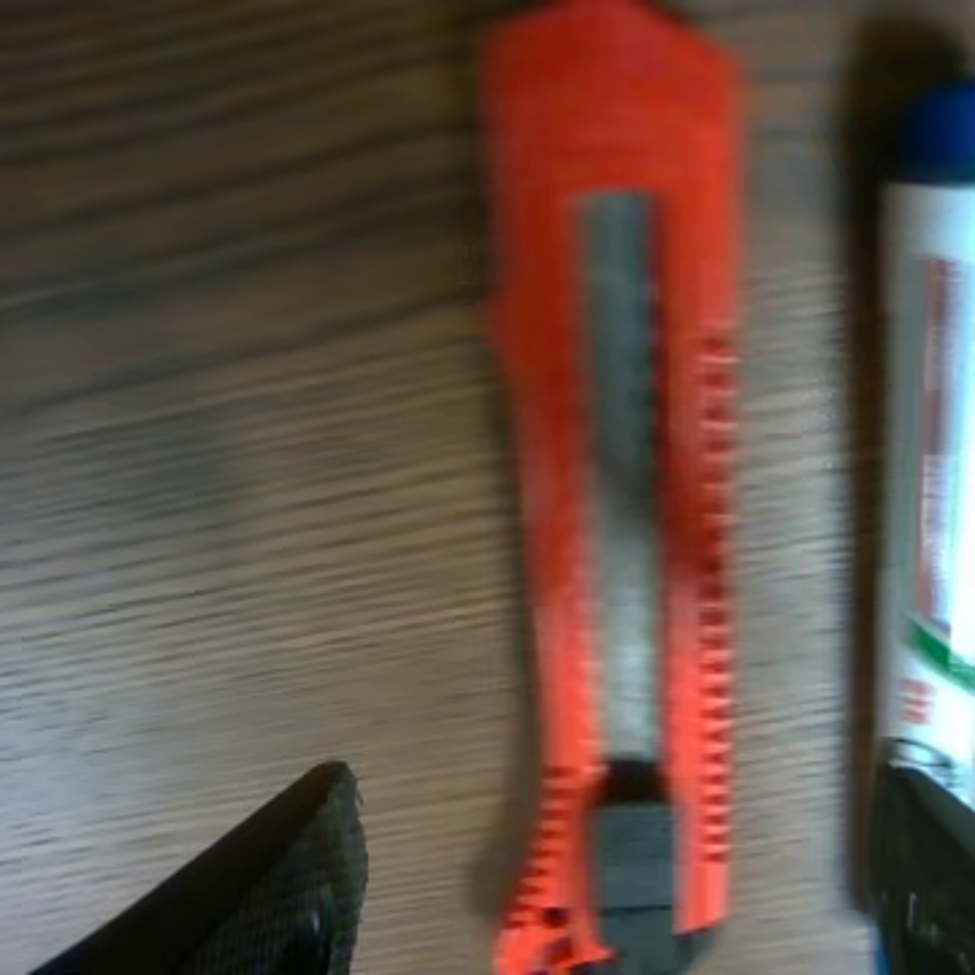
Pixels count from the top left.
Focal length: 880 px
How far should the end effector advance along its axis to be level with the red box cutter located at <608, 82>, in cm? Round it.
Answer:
2 centimetres.
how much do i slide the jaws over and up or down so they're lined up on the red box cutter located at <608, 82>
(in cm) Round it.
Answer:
Left 0 centimetres, up 7 centimetres.
